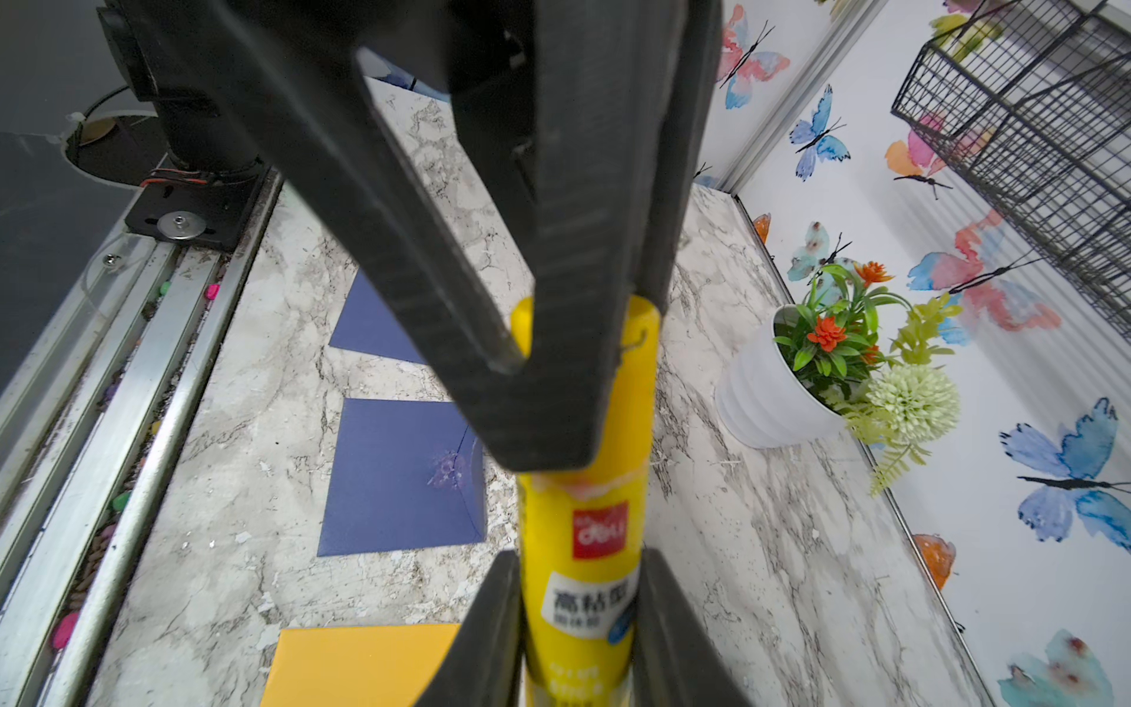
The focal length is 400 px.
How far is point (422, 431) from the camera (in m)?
0.329
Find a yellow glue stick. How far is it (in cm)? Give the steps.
Position in the image: (583, 617)
Edge pixels: (518, 495), (644, 506)
Span in the image = √((644 − 518)² + (506 − 495)²) = 126 px
Physical span ≈ 2.1 cm
Depth = focal length × physical span / span in the image = 400 × 2.1 / 126 = 6.7 cm
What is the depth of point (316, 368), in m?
0.323
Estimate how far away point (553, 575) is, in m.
0.065
